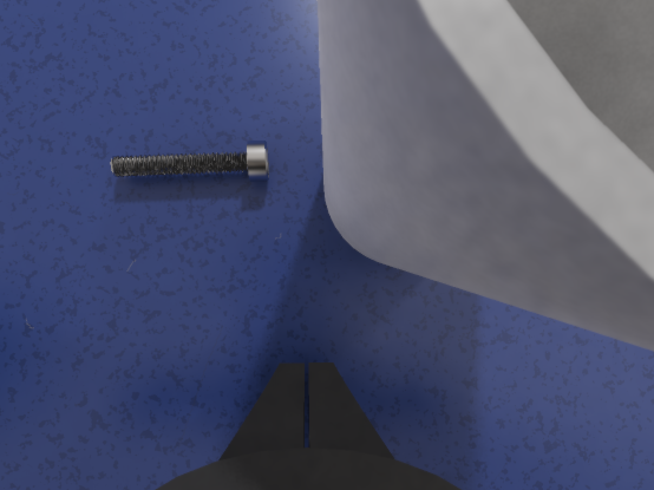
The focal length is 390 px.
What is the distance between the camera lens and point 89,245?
0.11 m

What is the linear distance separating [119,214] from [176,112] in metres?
0.03

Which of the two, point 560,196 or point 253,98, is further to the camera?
point 253,98

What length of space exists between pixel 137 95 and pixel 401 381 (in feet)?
0.38

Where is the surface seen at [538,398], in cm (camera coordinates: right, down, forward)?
(6.3, 4.6, 12.0)

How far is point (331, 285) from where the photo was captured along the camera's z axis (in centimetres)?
11.6

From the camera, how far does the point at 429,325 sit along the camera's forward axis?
0.12 m

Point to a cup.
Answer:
(515, 131)

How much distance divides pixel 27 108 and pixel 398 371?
0.437 ft

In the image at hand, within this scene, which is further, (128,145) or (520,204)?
(128,145)

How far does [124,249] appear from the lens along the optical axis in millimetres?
111

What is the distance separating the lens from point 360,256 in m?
0.12

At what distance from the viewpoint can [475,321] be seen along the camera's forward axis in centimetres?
12.0

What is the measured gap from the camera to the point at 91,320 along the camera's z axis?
10.9 cm

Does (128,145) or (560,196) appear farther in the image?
(128,145)

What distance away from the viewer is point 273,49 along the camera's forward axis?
0.12m

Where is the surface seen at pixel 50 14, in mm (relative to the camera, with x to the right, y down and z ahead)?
(-83, -69, 114)

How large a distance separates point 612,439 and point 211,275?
12.8 cm

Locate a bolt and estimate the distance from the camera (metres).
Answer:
[197,163], 0.107 metres
